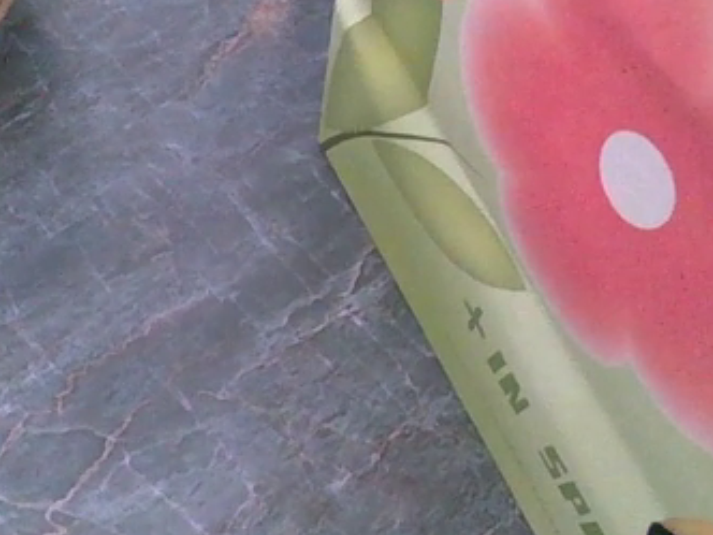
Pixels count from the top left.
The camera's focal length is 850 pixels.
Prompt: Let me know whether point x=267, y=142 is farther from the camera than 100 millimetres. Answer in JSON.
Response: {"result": true}

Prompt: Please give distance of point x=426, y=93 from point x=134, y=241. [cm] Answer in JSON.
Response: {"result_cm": 8.3}

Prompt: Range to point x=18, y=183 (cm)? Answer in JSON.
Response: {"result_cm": 19.6}

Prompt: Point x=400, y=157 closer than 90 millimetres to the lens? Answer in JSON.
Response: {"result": false}

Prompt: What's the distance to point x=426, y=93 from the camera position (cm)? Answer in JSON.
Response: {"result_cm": 14.5}

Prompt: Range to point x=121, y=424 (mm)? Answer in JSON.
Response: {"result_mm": 172}

